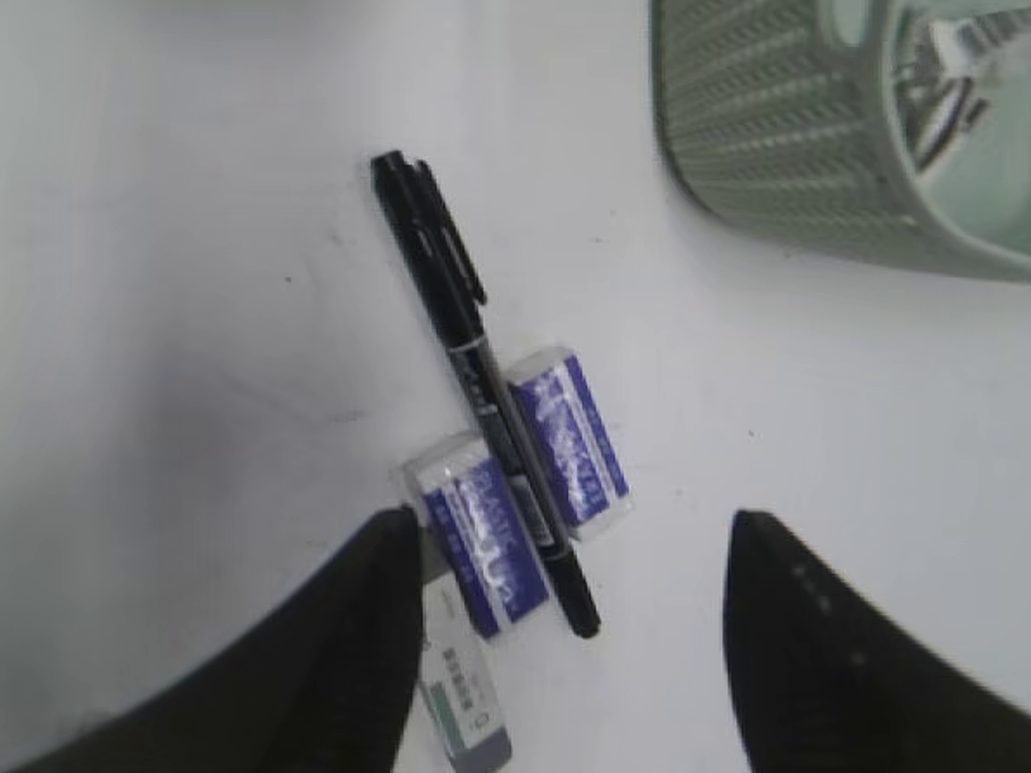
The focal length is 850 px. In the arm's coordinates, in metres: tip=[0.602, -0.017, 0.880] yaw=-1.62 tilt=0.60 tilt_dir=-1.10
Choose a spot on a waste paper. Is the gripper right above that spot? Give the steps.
Waste paper: pixel (962, 56)
Going straight down, the gripper lands at: (336, 446)
Gap right in the picture: about 0.196 m
Gap up in the picture: about 0.116 m
Picture right, in the arm's axes = (cos(yaw), sin(yaw)) = (cos(-1.62), sin(-1.62)) = (-0.049, -0.999)
Picture up, in the arm's axes = (-sin(yaw), cos(yaw)) = (0.999, -0.049)
Move = gap right * picture right + gap up * picture up = 0.196 * (-0.049, -0.999) + 0.116 * (0.999, -0.049) = (0.106, -0.201) m
Target = tip + move = (0.602, -0.017) + (0.106, -0.201) = (0.708, -0.218) m
Length of the move = sqrt(0.106^2 + (-0.201)^2) = 0.227 m
Lined up (within 0.02 m)? 0.227 >= 0.02, so no
